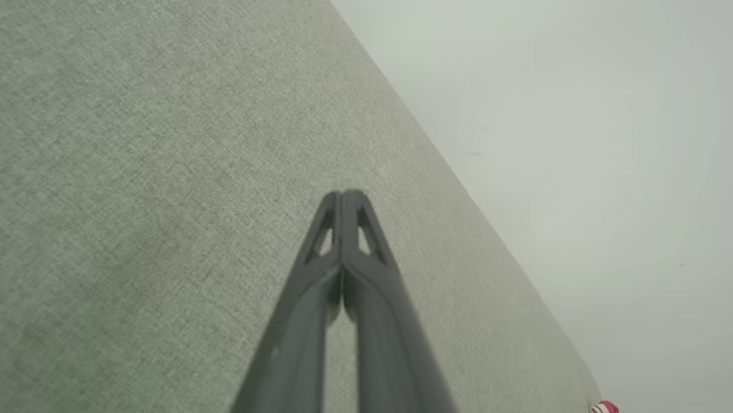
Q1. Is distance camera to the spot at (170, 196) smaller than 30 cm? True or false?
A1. true

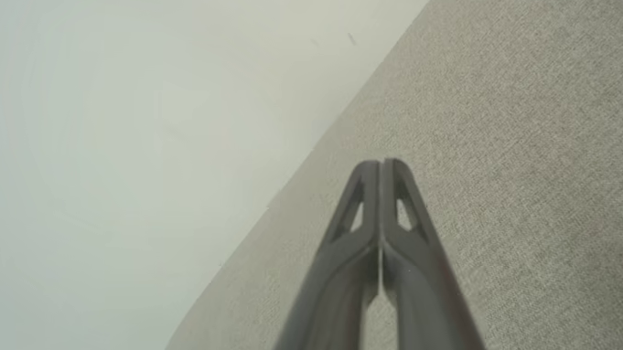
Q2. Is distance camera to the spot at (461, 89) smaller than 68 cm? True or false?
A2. true

